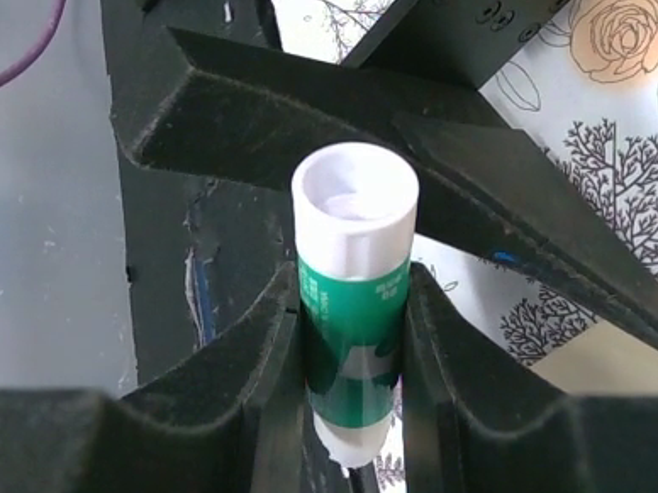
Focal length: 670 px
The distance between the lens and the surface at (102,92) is 37.3 centimetres.
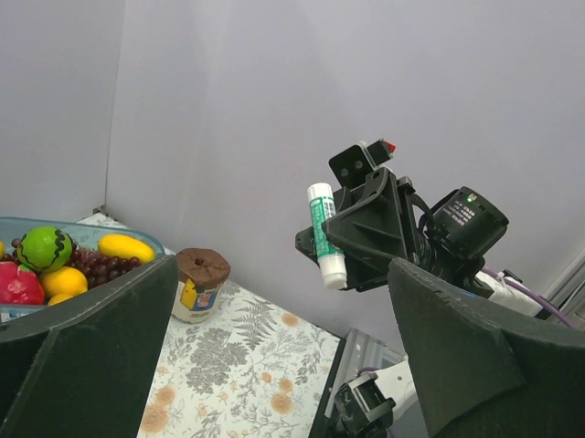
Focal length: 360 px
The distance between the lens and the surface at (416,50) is 61.5 centimetres.
